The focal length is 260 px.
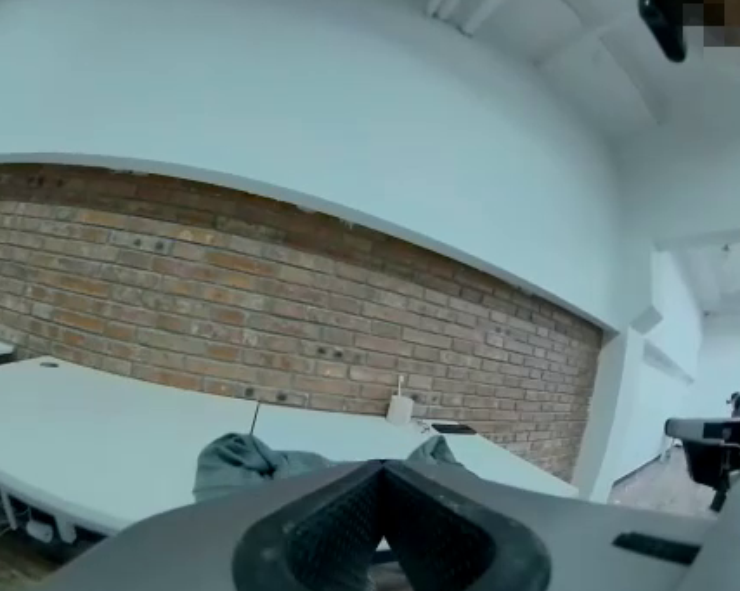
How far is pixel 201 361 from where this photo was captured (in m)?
0.739

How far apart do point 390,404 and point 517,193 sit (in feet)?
3.493

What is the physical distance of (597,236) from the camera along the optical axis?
131.8cm

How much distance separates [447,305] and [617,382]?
148.4 cm

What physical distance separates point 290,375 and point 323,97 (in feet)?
3.129

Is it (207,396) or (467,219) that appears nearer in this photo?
(207,396)

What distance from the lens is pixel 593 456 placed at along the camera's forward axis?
1.253 m

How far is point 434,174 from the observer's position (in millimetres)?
920

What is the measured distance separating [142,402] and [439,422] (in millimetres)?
1024

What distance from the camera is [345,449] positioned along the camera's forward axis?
588mm

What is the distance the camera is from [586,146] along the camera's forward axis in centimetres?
139.3

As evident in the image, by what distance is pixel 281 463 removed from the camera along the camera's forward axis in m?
0.344

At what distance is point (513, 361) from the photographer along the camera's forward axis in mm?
1166

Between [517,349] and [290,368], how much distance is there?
106.8cm

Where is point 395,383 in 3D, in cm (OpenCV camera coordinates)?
(9.9, 33.7, 95.0)

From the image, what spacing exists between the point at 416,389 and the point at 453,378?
0.181 m

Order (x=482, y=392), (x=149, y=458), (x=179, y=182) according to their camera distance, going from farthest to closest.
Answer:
(x=482, y=392) > (x=179, y=182) > (x=149, y=458)

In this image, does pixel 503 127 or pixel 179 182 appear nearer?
pixel 179 182

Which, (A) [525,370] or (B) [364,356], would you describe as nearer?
(B) [364,356]

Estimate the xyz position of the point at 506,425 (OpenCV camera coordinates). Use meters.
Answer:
(0.704, 0.648, 1.125)

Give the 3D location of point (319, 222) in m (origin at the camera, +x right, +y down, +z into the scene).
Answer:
(-0.176, -0.258, 0.910)

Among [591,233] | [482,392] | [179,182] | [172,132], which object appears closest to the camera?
[172,132]

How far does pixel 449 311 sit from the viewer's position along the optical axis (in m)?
1.056
